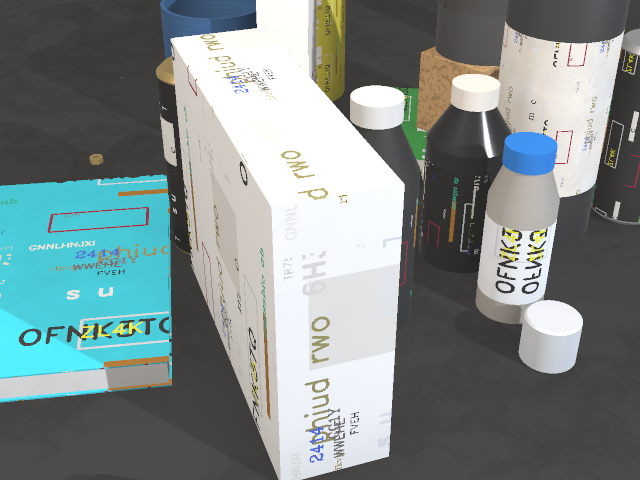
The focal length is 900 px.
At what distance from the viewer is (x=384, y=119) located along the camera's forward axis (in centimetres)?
48.6

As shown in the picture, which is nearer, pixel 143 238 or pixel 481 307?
pixel 481 307

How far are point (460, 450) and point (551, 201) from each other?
0.507ft

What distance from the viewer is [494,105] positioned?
56.2 cm

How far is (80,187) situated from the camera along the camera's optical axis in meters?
0.672

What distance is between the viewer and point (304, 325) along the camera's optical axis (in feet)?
1.317

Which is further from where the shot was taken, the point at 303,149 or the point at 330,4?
the point at 330,4

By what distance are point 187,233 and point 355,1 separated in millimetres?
584

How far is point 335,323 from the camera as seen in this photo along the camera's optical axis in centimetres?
40.7

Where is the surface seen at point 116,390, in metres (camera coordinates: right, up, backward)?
(-0.115, -0.085, -0.509)

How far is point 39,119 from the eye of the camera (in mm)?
815

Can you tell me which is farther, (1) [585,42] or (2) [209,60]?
(1) [585,42]

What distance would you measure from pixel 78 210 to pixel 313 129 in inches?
11.04

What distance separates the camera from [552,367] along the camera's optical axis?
51.8 centimetres

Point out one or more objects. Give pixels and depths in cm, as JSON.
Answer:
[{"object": "cylinder", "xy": [550, 336], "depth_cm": 50.7}, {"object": "bottle", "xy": [461, 174], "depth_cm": 56.9}]

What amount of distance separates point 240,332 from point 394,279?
11.2cm

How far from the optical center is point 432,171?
58.4 cm

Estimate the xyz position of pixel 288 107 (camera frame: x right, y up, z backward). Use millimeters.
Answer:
(-16, 65, -444)
